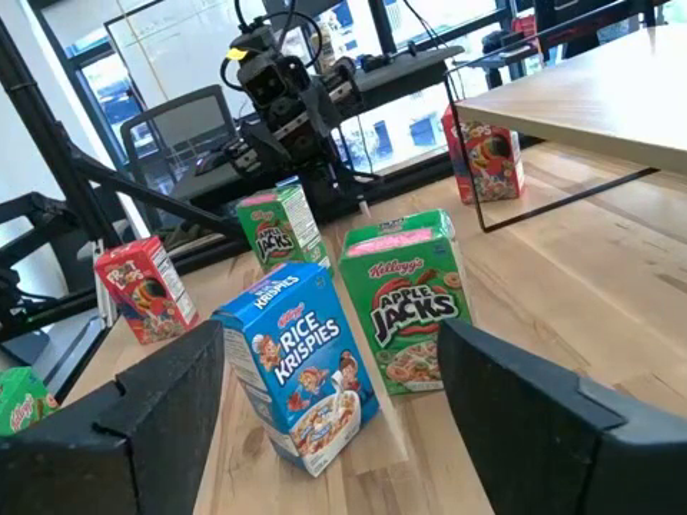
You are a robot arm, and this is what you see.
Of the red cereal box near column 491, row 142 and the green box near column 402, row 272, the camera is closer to the green box.
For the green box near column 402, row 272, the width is 2.7 in.
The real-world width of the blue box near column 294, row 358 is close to 3.1 in.
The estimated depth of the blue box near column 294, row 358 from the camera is 11.3 in.
